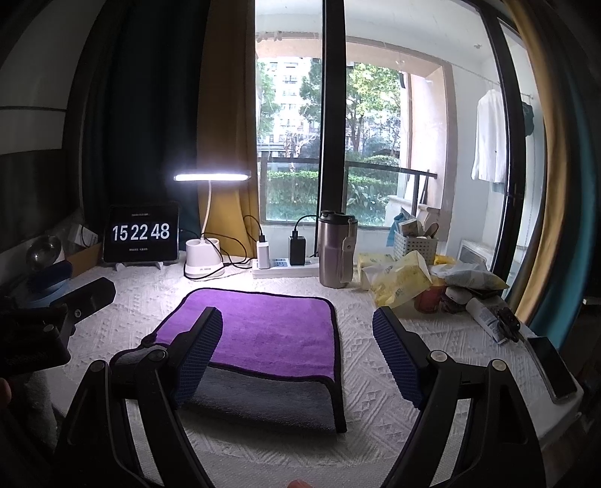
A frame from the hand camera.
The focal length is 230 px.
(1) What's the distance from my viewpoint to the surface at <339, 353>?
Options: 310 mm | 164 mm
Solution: 310 mm
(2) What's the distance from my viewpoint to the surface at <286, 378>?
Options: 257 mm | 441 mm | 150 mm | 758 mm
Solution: 257 mm
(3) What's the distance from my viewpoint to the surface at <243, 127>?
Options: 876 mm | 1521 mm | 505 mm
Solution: 505 mm
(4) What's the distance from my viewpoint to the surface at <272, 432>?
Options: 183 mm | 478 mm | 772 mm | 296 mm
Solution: 183 mm
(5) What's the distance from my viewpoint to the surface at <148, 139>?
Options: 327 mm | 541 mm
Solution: 541 mm
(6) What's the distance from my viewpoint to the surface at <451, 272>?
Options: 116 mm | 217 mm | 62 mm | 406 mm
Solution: 406 mm
